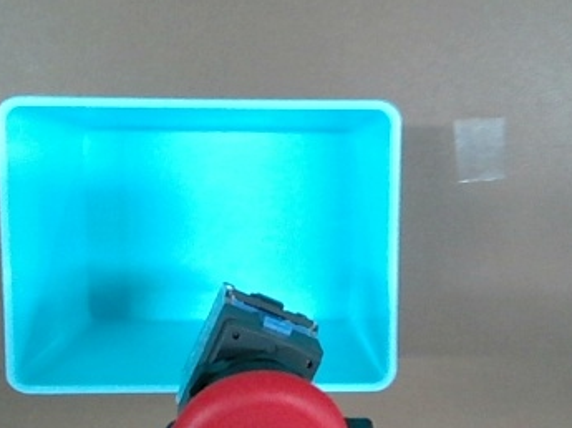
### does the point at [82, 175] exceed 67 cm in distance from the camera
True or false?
False

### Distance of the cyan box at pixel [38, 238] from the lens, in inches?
Approximately 10.3 in

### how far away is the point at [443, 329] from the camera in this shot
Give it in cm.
Approximately 31.2 cm

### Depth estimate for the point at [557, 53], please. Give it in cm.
Approximately 29.5 cm

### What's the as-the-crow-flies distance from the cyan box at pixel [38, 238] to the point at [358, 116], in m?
Approximately 0.136 m

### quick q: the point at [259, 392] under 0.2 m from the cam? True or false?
True

